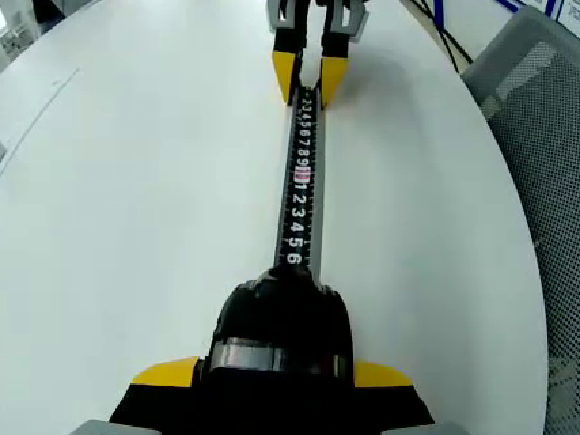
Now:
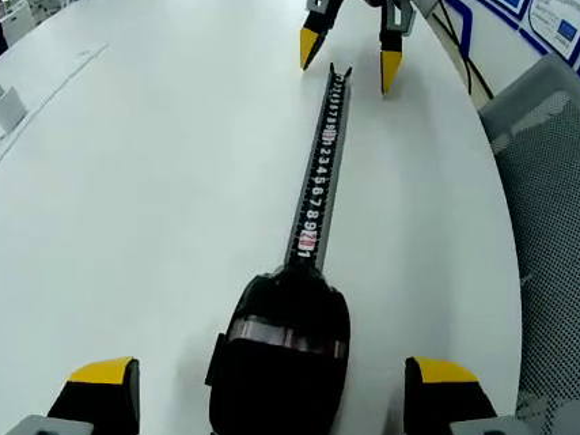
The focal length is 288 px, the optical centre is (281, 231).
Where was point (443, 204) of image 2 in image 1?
[440, 179]
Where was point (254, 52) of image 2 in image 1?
[223, 55]
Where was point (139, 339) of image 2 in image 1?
[141, 366]
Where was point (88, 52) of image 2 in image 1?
[61, 84]
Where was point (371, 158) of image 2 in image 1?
[357, 143]
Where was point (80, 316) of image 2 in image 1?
[82, 350]
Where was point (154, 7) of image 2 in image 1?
[120, 29]
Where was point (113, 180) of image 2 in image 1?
[97, 208]
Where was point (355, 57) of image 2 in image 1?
hidden
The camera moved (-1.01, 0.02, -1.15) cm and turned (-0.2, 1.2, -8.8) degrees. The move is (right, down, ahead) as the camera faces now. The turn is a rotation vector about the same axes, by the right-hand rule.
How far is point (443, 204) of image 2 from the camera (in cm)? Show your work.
Match in image 1: (440, 179)
Lens distortion: too large to triangulate
Estimated depth ≈ 22.6 cm
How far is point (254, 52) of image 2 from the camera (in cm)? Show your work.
Match in image 1: (223, 55)
Lens distortion: too large to triangulate
Estimated depth ≈ 31.7 cm
